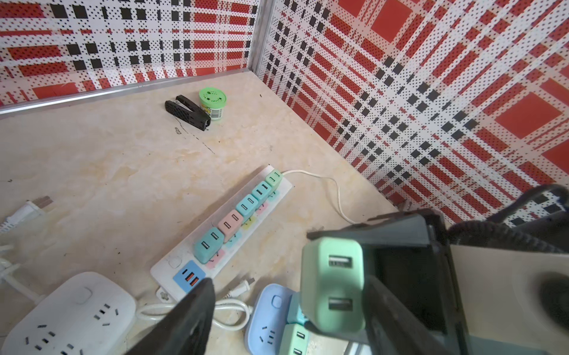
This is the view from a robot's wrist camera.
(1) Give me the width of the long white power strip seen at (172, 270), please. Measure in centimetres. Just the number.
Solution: 7.9
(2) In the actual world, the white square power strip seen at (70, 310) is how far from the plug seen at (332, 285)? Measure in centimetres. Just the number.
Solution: 33.9
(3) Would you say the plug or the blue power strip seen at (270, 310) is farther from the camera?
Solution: blue power strip
